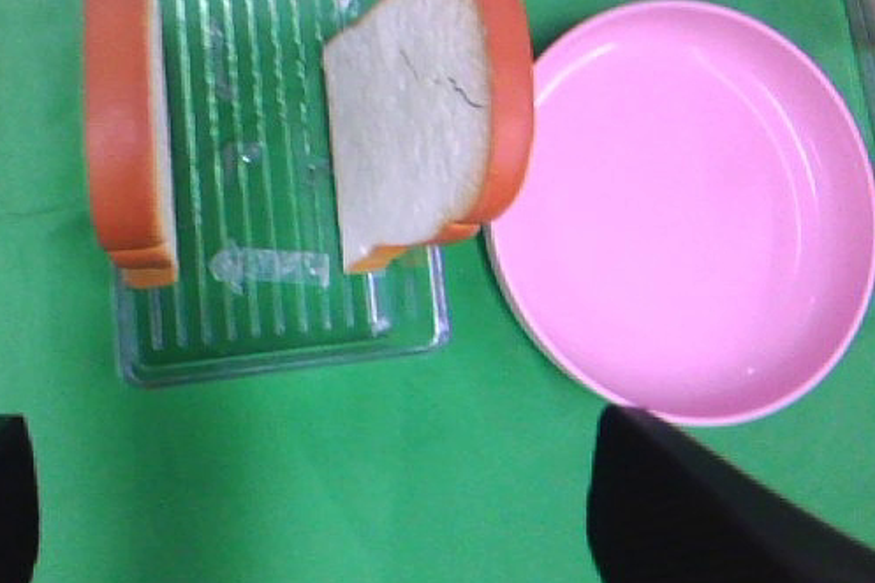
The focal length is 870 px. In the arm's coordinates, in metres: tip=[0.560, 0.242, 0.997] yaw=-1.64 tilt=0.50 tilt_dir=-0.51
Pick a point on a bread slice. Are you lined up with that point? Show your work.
Bread slice: at (430, 74)
Going straight down, the gripper lands at: (159, 364)
Gap right in the picture ~ 0.087 m
Gap up in the picture ~ 0.110 m
Picture right, in the arm's axes = (cos(yaw), sin(yaw)) = (cos(-1.64), sin(-1.64)) = (-0.069, -0.998)
Picture up, in the arm's axes = (-sin(yaw), cos(yaw)) = (0.998, -0.069)
Move = gap right * picture right + gap up * picture up = 0.087 * (-0.069, -0.998) + 0.110 * (0.998, -0.069) = (0.104, -0.094) m
Target = tip + move = (0.560, 0.242) + (0.104, -0.094) = (0.664, 0.148) m
Distance to move = sqrt(0.104**2 + (-0.094)**2) = 0.140 m
Lined up (within 0.02 m)? 0.140 >= 0.02, so no
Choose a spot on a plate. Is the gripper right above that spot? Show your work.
Plate: at (685, 247)
Going straight down, the gripper lands at: (159, 364)
Gap right in the picture ~ 0.260 m
Gap up in the picture ~ 0.060 m
Picture right, in the arm's axes = (cos(yaw), sin(yaw)) = (cos(-1.64), sin(-1.64)) = (-0.069, -0.998)
Picture up, in the arm's axes = (-sin(yaw), cos(yaw)) = (0.998, -0.069)
Move = gap right * picture right + gap up * picture up = 0.260 * (-0.069, -0.998) + 0.060 * (0.998, -0.069) = (0.042, -0.264) m
Target = tip + move = (0.560, 0.242) + (0.042, -0.264) = (0.602, -0.022) m
Distance to move = sqrt(0.042**2 + (-0.264)**2) = 0.267 m
Lined up (within 0.02 m)? 0.267 >= 0.02, so no
